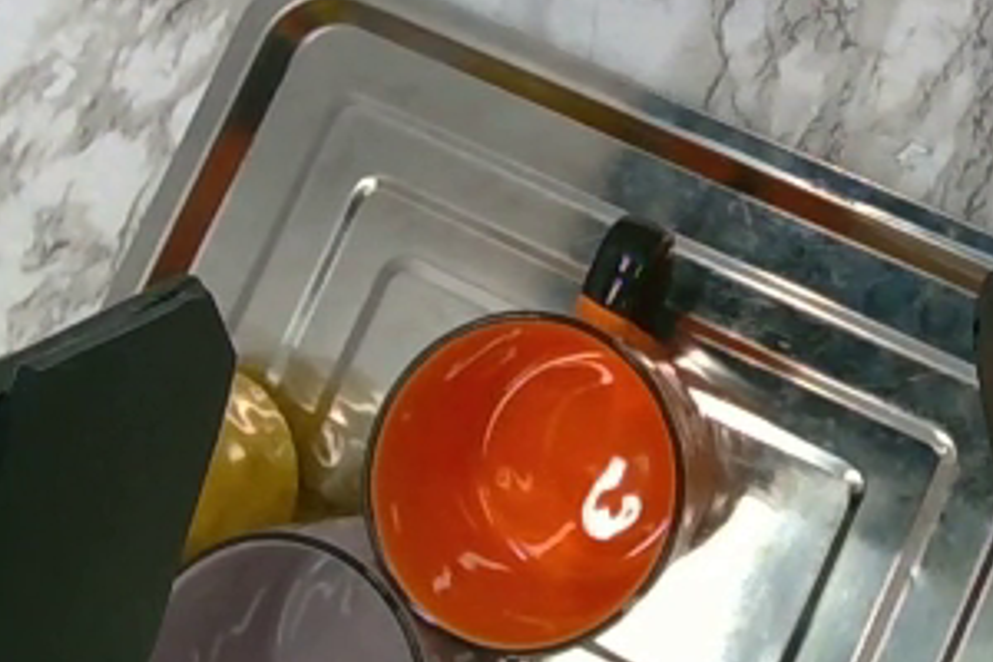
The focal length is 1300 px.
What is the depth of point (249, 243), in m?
0.460
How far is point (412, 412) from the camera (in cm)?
35.8
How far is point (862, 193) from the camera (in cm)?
42.3
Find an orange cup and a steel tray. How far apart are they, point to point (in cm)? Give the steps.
Orange cup: at (534, 481), depth ~ 39.6 cm
Steel tray: at (915, 590), depth ~ 40.2 cm
Offset across the image ~ 12.3 cm
Depth offset = 40.2 - 39.6 = 0.6 cm
Total distance = sqrt(offset across the image**2 + depth offset**2) = sqrt(12.3**2 + 0.6**2) = 12.3 cm
